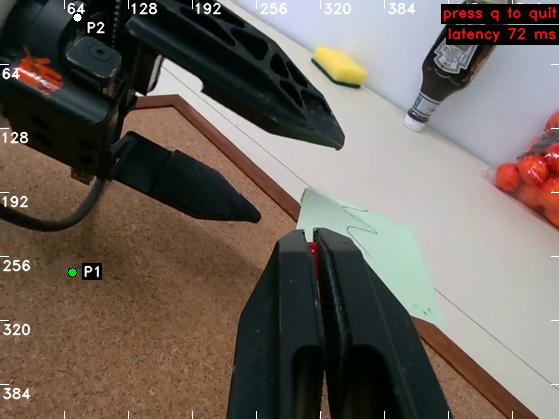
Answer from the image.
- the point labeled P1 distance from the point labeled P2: 12.3 cm
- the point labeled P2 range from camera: 10.5 cm
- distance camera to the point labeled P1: 17.5 cm
